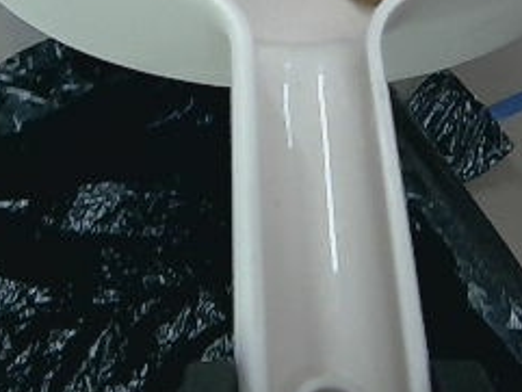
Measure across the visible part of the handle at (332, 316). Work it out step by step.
Physical span ~ 2.7 cm
Endpoints: (234, 322), (418, 312)
Span in the image = sqrt((418 - 234)**2 + (322 - 312)**2) = 184 px
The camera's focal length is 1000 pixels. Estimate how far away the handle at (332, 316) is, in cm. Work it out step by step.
Depth = focal length * physical span / span in the image = 1000 * 2.7 / 184 = 14.7 cm
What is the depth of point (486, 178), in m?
0.466
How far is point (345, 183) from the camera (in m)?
0.166
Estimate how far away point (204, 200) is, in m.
0.422
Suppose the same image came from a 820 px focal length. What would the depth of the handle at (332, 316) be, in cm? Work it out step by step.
Depth = focal length * physical span / span in the image = 820 * 2.7 / 184 = 12.0 cm
